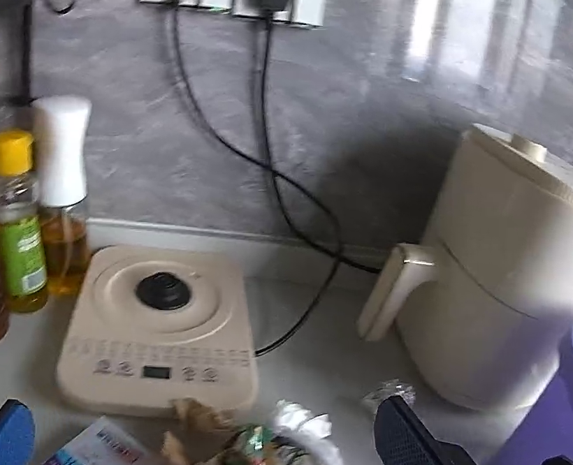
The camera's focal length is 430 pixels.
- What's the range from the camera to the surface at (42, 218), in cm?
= 37.3
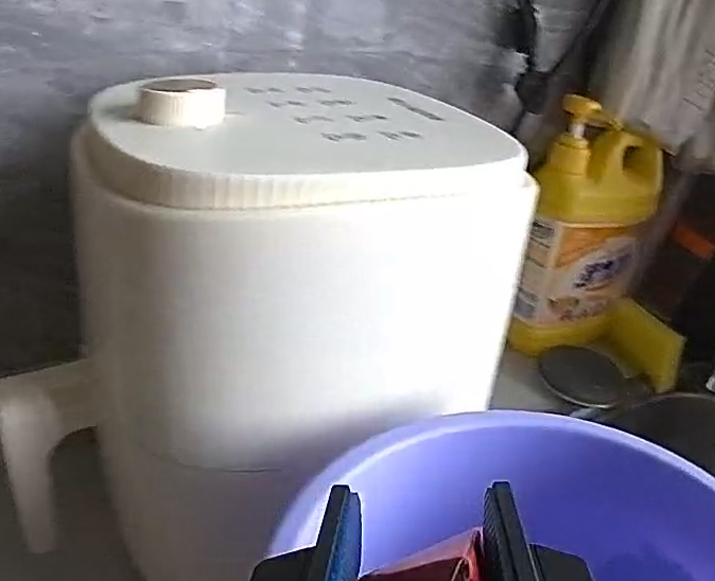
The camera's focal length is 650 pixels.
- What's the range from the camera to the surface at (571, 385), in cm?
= 55.5
